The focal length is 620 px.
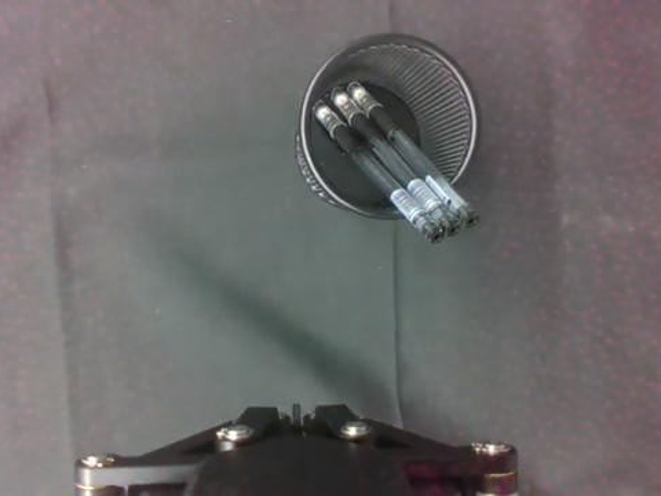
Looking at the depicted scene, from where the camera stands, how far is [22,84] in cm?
37.2

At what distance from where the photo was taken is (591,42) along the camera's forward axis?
41.2cm

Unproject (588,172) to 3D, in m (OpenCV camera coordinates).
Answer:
(0.169, -0.049, 0.416)

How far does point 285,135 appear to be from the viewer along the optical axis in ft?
1.289

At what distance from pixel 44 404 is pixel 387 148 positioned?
263 millimetres

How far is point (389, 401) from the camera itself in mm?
409

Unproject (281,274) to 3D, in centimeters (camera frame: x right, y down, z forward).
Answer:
(-3.1, 1.7, 39.7)

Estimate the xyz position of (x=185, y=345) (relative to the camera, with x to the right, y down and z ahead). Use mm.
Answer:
(-92, 62, 393)

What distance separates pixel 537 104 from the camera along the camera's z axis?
16.13 inches

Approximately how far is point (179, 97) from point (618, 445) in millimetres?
369

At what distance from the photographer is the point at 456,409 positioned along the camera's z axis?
415 millimetres

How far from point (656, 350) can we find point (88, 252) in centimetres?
37.7

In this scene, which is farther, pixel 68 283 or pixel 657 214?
pixel 657 214

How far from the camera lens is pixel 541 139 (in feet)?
1.350

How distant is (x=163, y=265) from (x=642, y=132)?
32.4 cm

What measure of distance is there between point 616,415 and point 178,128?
344mm

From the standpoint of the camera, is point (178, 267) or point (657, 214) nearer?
point (178, 267)

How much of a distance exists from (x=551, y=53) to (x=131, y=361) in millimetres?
334

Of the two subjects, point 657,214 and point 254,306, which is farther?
point 657,214

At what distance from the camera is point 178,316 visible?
0.391 meters

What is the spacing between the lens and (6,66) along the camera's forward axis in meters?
0.371
